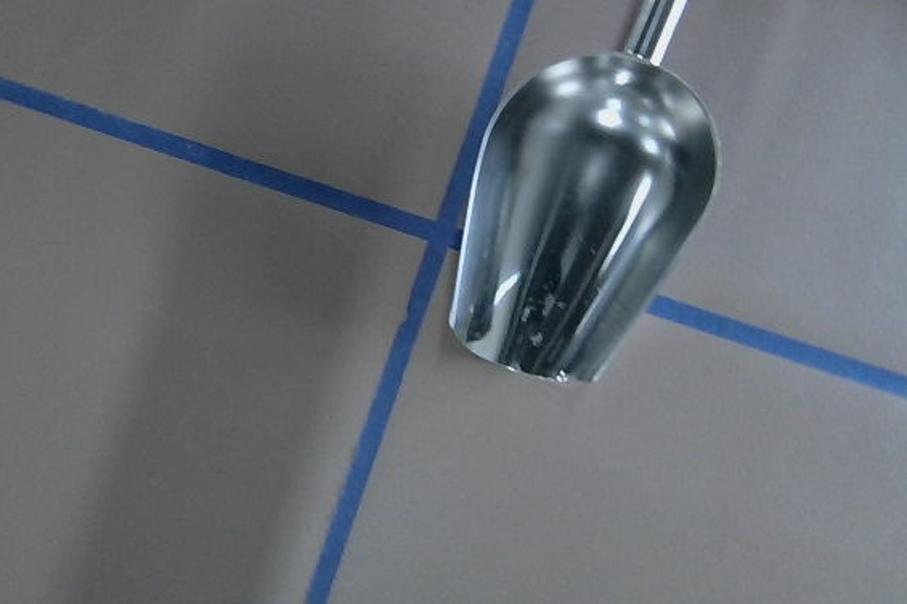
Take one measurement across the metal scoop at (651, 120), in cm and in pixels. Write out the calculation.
Real size ≈ 7.7 cm
Edge pixels: (557, 63), (718, 161)
Apparent size = sqrt((718 - 557)^2 + (161 - 63)^2) = 188 px
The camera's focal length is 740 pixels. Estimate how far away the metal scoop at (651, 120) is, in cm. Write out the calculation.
Depth = focal length * real size / apparent size = 740 * 7.7 / 188 = 30.3 cm
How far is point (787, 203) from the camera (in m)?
0.344
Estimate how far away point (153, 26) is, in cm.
35.0
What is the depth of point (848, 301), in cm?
34.3
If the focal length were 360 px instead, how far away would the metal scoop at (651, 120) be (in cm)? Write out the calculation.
Depth = focal length * real size / apparent size = 360 * 7.7 / 188 = 14.7 cm
